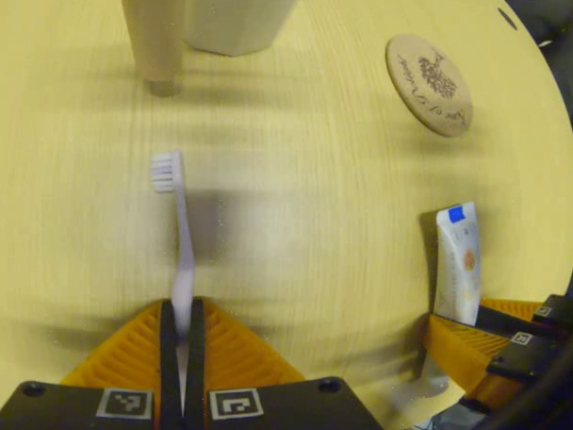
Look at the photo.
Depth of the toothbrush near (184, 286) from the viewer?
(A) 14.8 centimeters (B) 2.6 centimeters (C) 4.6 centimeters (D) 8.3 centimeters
A
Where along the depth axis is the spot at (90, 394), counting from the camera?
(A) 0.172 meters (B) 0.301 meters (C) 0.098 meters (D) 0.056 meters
D
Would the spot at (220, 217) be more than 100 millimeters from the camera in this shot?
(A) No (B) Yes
B
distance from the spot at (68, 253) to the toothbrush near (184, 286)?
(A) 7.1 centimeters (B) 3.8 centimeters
A
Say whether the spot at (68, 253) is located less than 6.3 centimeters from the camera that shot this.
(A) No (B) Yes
A
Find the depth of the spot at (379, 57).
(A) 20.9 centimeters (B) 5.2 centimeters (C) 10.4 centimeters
A
